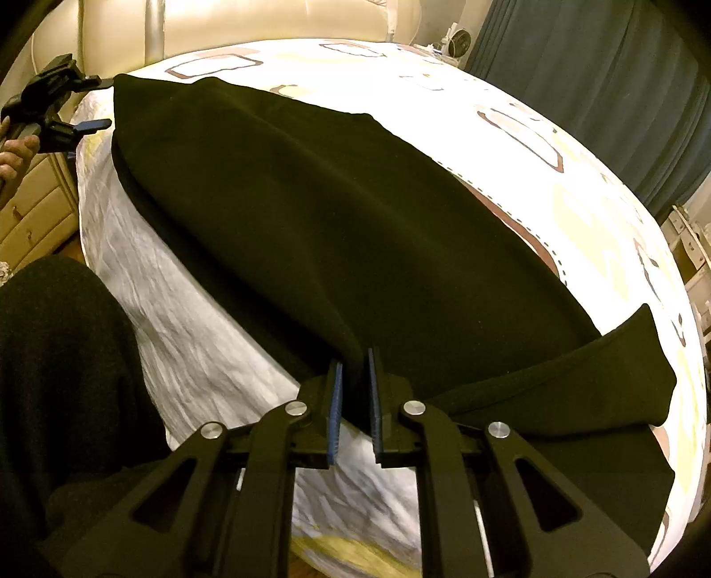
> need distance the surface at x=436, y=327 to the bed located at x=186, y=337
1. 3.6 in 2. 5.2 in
2
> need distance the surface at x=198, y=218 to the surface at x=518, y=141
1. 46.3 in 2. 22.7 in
2
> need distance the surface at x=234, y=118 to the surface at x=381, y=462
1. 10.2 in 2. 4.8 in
1
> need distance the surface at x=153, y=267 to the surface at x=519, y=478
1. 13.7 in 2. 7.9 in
2
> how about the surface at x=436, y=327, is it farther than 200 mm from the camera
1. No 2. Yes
1
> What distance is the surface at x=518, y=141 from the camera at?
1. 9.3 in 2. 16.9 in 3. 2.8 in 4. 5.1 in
2
